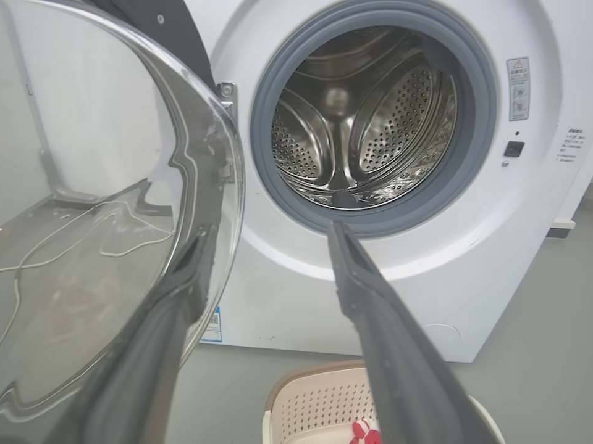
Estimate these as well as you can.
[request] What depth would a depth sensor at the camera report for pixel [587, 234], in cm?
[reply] approx. 123.1 centimeters
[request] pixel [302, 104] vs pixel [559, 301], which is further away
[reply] pixel [559, 301]
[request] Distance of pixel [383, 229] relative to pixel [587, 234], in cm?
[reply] approx. 124.6 centimeters
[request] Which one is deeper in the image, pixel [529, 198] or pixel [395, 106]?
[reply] pixel [395, 106]
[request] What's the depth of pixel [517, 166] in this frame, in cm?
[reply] approx. 45.1 centimeters
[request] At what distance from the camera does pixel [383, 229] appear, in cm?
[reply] approx. 51.1 centimeters
